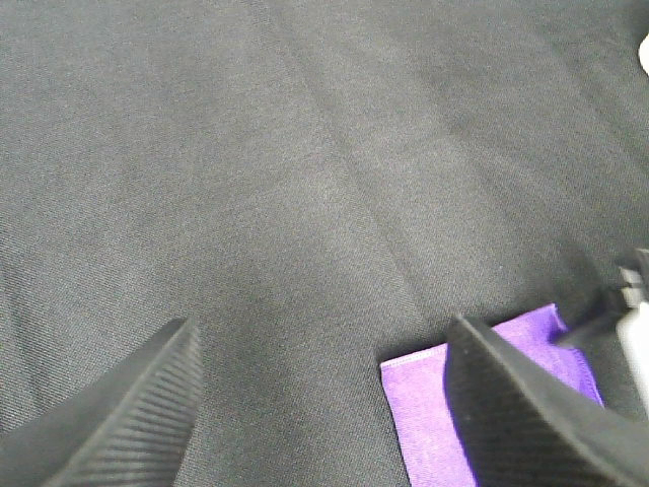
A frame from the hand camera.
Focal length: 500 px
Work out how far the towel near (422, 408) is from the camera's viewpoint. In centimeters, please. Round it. 36 centimeters
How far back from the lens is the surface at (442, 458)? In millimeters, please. 348 millimeters
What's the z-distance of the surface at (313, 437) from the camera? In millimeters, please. 368 millimeters
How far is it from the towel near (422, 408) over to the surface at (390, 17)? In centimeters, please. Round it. 37 centimeters
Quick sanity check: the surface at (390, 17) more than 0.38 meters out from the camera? yes
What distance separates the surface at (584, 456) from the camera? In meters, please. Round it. 0.06 meters
